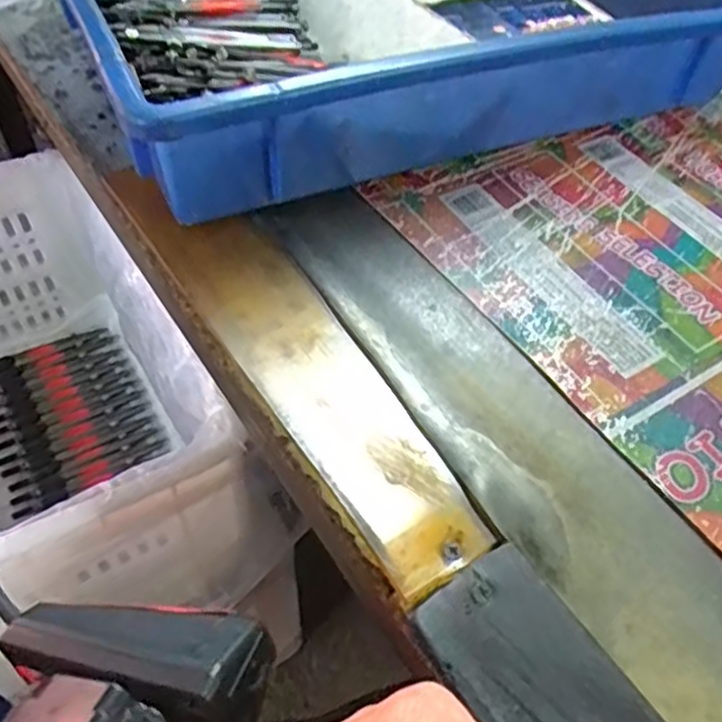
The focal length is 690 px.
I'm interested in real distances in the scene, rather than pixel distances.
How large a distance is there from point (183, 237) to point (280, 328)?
0.08 m

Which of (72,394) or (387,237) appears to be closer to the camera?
(387,237)

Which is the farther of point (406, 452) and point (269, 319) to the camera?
point (269, 319)

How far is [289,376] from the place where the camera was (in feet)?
1.02

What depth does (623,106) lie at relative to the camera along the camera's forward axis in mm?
445

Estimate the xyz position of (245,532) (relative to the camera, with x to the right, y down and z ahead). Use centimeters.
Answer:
(-7.9, 11.7, 48.5)

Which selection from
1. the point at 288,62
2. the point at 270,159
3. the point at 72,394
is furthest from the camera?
the point at 72,394

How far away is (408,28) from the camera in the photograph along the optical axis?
1.424 feet

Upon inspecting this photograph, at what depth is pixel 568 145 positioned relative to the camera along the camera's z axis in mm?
436

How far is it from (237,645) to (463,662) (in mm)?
83

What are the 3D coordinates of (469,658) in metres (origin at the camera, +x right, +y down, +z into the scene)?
(0.037, 0.099, 0.232)

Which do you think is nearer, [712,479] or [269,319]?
[712,479]

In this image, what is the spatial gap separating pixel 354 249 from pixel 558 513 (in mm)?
173

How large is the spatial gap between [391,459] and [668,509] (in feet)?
0.38

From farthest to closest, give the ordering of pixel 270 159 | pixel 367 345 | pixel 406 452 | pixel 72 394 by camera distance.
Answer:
1. pixel 72 394
2. pixel 270 159
3. pixel 367 345
4. pixel 406 452

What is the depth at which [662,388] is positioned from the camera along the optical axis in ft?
1.04

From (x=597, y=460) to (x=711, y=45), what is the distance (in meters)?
0.31

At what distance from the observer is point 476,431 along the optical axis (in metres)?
0.29

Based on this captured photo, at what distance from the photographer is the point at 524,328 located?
0.34 m

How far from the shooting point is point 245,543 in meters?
0.49

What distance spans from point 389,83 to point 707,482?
239 mm

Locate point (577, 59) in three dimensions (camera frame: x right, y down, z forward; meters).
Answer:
(0.127, -0.177, 0.392)

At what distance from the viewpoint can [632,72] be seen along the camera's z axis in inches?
16.60
